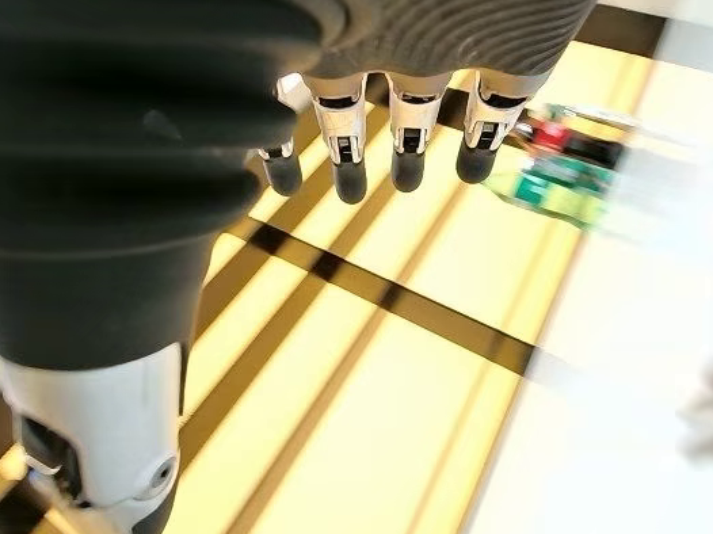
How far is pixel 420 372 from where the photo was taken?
678 millimetres

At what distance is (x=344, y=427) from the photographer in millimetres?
640

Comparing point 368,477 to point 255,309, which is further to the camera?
point 255,309

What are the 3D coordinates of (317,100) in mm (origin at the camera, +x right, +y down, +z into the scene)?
(-13, -54, 145)

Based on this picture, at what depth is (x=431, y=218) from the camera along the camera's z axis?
2.834 ft

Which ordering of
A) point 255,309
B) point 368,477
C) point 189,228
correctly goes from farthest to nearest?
point 255,309 → point 368,477 → point 189,228

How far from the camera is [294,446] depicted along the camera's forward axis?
24.69 inches

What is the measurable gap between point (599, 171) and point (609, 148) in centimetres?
6.9

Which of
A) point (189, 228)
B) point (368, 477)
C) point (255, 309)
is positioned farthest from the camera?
point (255, 309)

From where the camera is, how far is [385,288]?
0.774 meters

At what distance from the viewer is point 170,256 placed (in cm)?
6.3

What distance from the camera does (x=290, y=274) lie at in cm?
81.6

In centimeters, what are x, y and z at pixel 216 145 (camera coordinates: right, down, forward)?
(-2.0, -1.7, 6.1)

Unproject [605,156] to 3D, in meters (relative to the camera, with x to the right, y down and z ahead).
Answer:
(0.418, -0.184, 0.746)

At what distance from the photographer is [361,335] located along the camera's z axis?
2.385 ft

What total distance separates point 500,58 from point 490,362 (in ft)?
2.084

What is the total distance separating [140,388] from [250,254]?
0.810 meters

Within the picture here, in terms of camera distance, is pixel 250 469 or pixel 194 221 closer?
pixel 194 221

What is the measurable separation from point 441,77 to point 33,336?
0.103 m

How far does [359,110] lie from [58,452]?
0.431ft

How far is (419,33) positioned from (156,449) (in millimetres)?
90

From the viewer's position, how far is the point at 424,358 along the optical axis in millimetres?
690
